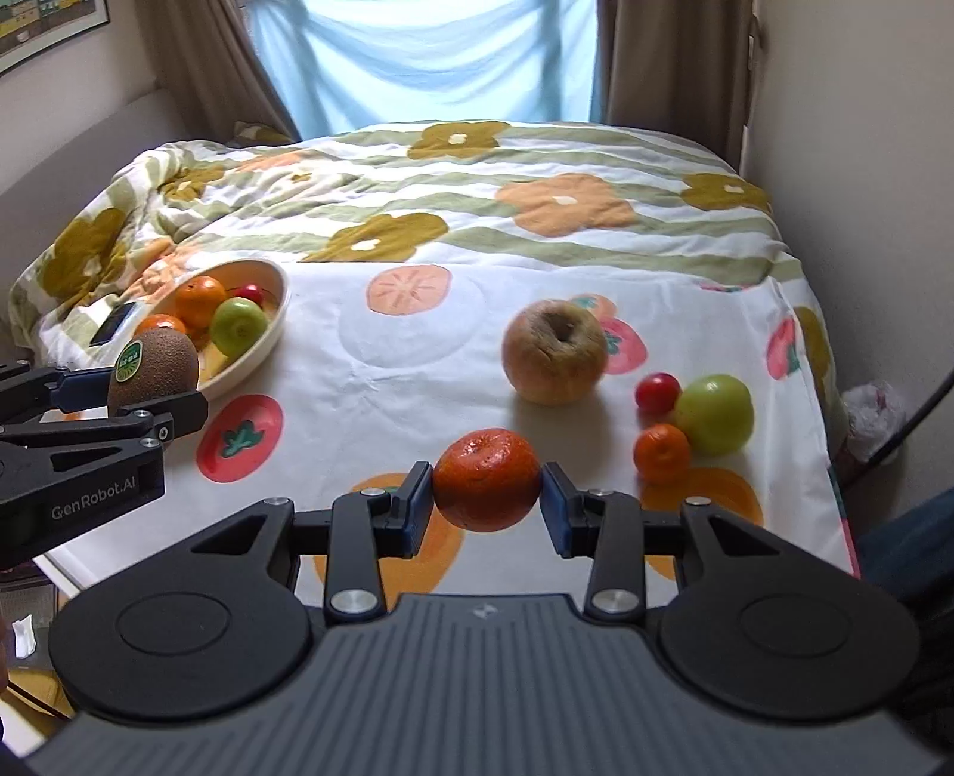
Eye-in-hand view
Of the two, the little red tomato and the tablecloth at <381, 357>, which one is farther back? It would be the tablecloth.
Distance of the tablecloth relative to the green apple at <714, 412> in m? I'd say 0.250m.
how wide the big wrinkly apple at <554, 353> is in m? Roughly 0.070m.
